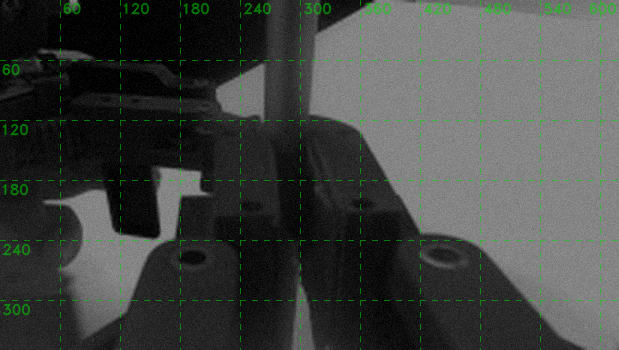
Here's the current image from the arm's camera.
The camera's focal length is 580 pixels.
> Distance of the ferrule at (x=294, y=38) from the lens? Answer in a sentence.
Seen from the camera, the ferrule at (x=294, y=38) lies at a depth of 78 millimeters.
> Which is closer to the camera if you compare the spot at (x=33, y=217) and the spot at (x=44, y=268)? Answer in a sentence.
From the camera's viewpoint, the closer of the spot at (x=33, y=217) and the spot at (x=44, y=268) is the spot at (x=44, y=268).
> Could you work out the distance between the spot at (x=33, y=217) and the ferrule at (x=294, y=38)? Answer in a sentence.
The 3D distance between the spot at (x=33, y=217) and the ferrule at (x=294, y=38) comes to 146 millimeters.
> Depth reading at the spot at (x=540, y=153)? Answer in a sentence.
The camera is separated from the spot at (x=540, y=153) by 339 millimeters.
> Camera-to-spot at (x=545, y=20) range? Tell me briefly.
The depth of the spot at (x=545, y=20) is 477 millimeters.
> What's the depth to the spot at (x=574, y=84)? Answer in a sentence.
From where the picture was taken, the spot at (x=574, y=84) is about 387 millimeters away.
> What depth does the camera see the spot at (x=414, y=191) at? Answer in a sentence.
The camera's distance to the spot at (x=414, y=191) comes out to 343 millimeters.
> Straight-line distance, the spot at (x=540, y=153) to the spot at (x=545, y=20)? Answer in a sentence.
The actual distance between the spot at (x=540, y=153) and the spot at (x=545, y=20) is close to 186 millimeters.
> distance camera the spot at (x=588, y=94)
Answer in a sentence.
In this image, the depth of the spot at (x=588, y=94) is roughly 373 millimeters.
